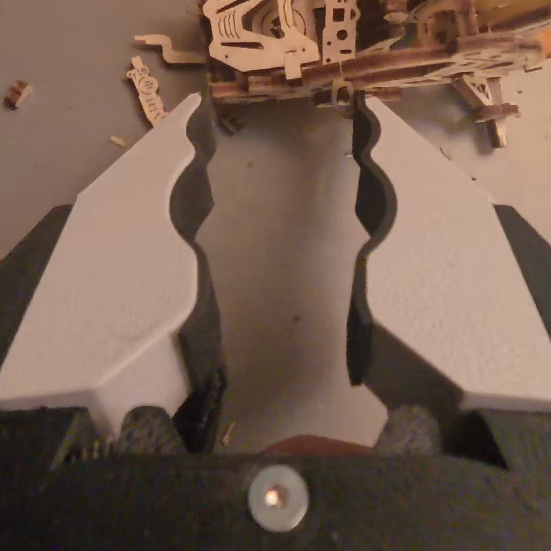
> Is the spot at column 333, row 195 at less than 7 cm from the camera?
no
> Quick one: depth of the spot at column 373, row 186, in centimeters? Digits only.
10.1
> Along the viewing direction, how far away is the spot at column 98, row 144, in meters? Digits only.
0.147
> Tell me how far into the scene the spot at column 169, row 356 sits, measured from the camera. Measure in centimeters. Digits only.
7.4
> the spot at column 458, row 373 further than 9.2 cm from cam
no
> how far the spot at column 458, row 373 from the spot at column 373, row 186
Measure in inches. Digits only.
1.7
